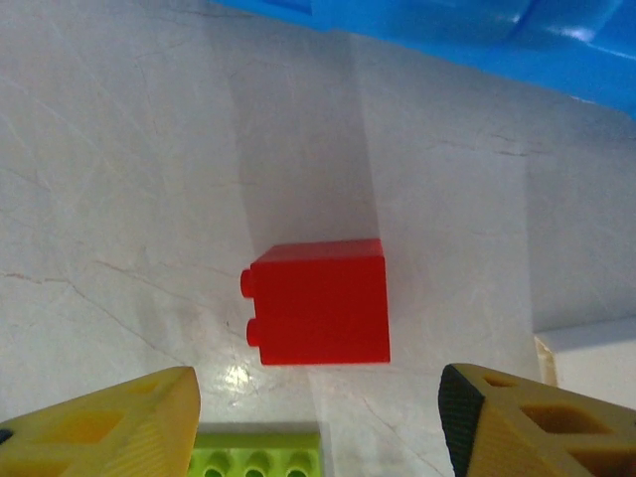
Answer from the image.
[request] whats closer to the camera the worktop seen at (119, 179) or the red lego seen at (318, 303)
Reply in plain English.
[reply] The red lego.
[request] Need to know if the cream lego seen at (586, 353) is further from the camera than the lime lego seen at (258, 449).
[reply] no
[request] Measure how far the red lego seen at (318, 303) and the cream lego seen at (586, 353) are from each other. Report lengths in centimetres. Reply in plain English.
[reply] I get 8.5 cm.
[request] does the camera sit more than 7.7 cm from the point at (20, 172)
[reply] yes
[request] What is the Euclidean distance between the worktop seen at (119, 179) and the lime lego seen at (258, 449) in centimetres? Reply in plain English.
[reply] About 11.6 cm.
